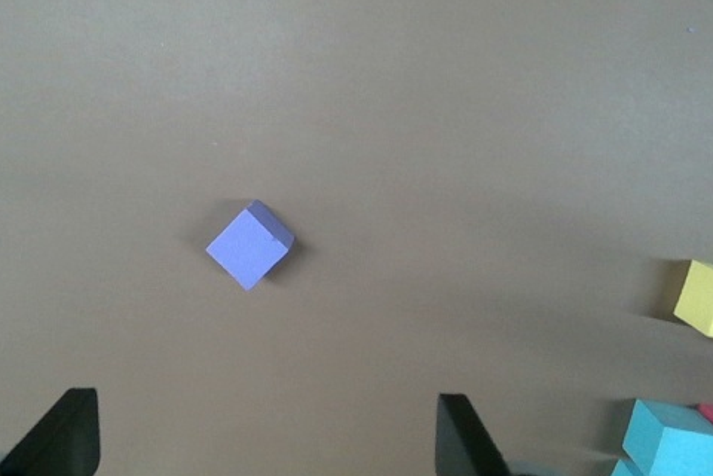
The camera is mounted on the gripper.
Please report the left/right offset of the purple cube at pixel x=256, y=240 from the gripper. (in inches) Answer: For the fingers to line up with the purple cube at pixel x=256, y=240, the hand should shift 1.5 inches left.
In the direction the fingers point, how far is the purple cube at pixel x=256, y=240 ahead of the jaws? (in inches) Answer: The gripper's remaining advance to be level with the purple cube at pixel x=256, y=240 is 15.6 inches.
